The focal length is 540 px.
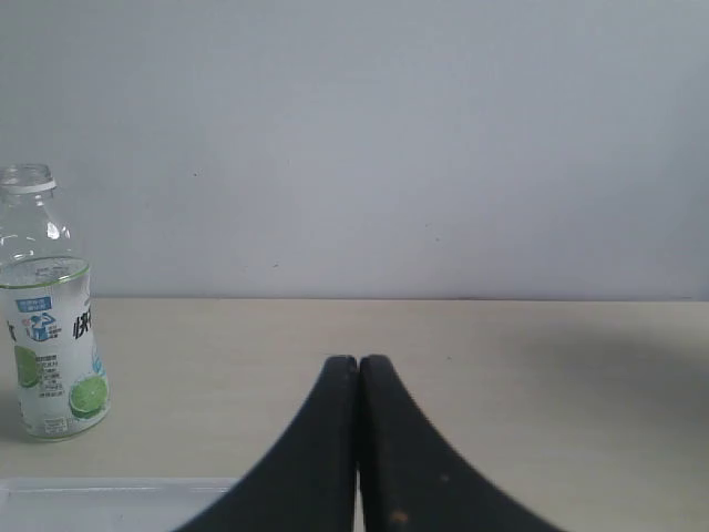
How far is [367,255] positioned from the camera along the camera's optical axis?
0.657m

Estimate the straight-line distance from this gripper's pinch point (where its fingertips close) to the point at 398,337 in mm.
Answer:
460

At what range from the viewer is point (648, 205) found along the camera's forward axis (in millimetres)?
623

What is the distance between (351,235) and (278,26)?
24.2 centimetres

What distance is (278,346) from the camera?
56.1 cm

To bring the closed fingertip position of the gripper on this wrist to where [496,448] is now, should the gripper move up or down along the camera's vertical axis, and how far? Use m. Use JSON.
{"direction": "down", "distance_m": 0.122}

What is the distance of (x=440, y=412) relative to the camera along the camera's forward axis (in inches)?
18.03

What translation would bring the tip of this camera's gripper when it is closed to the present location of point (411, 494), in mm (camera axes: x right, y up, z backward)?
(6, 3, 52)

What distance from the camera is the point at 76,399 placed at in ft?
1.402

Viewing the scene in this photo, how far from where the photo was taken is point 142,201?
639mm

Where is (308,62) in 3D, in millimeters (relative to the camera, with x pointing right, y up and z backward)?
(-47, 189, -574)

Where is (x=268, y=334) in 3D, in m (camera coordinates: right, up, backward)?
(-0.090, -0.097, -0.585)

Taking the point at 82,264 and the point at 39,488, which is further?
the point at 82,264

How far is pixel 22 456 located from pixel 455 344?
388 millimetres

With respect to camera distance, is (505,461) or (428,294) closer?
(505,461)

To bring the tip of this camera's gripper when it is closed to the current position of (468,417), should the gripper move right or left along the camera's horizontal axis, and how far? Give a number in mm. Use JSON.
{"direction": "right", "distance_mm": 93}

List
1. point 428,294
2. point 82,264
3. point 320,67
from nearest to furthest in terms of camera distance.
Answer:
point 82,264, point 320,67, point 428,294

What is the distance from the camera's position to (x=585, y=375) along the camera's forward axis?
1.662ft

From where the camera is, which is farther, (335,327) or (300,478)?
(335,327)

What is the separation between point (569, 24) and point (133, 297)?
22.73 inches

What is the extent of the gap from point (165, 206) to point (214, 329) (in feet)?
0.523

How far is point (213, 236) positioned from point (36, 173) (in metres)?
0.266

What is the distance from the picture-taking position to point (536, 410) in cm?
46.0

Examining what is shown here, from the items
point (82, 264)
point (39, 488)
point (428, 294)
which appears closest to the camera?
point (39, 488)

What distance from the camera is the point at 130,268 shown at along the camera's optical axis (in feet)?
2.210

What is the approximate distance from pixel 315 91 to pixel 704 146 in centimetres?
42.4

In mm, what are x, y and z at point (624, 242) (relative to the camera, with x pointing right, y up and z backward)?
(316, 1, -641)
